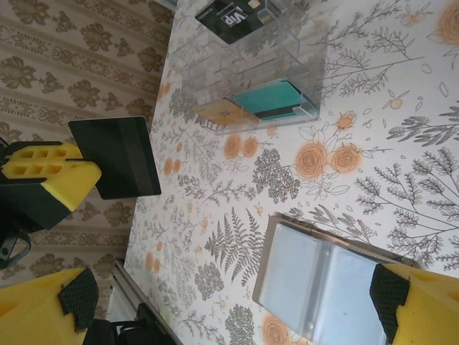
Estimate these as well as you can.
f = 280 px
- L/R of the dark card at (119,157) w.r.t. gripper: left
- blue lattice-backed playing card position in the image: blue lattice-backed playing card not found
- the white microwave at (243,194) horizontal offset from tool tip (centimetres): can't see any white microwave
